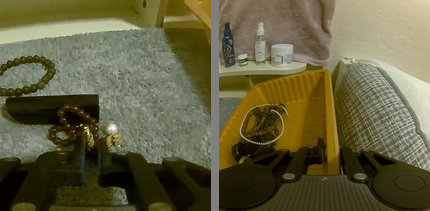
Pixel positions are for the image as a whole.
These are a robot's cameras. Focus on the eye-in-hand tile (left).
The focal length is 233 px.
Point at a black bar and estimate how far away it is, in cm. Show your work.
Position in the image: (52, 106)
Edge pixels: (51, 95), (52, 124)
Size in the image = sqrt((52 - 51)**2 + (124 - 95)**2) = 29 px
Actual size ~ 2.4 cm
Distance = focal length * actual size / size in the image = 233 * 2.4 / 29 = 19.3 cm
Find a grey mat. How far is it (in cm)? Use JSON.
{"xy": [161, 81], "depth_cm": 23.0}
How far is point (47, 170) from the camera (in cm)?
8.4
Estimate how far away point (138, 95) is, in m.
0.215
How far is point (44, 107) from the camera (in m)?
0.176
